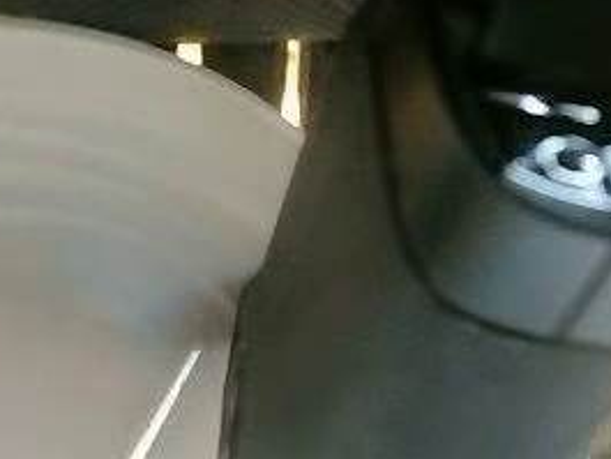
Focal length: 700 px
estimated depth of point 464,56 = 49 millimetres
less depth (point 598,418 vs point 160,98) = Point 598,418
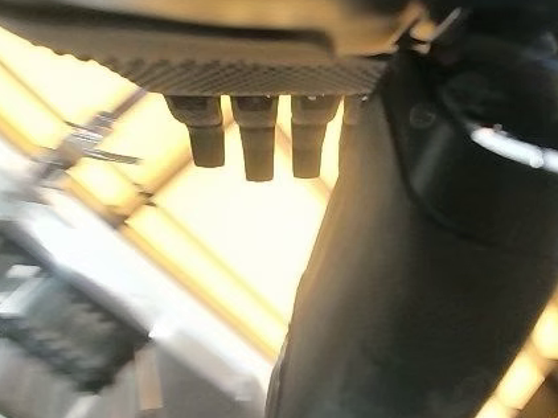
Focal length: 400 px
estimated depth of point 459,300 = 56 millimetres
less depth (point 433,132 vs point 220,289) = Point 433,132
